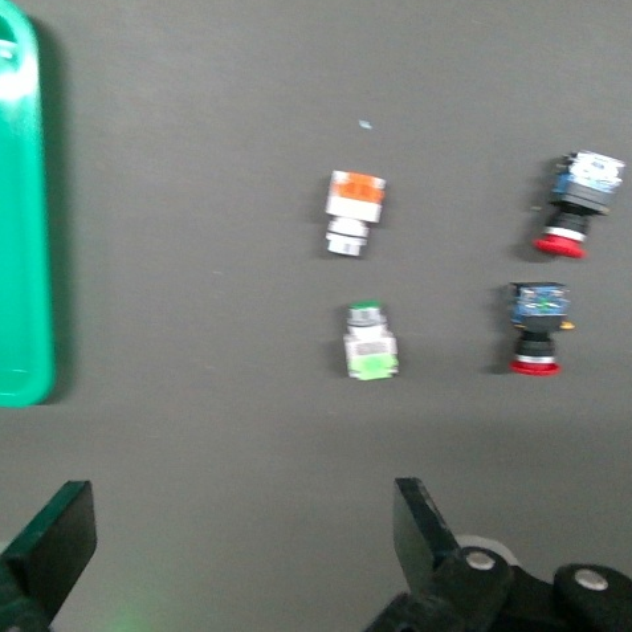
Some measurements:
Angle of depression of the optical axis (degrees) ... 77
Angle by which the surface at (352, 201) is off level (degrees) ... 1
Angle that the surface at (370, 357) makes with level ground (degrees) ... 3
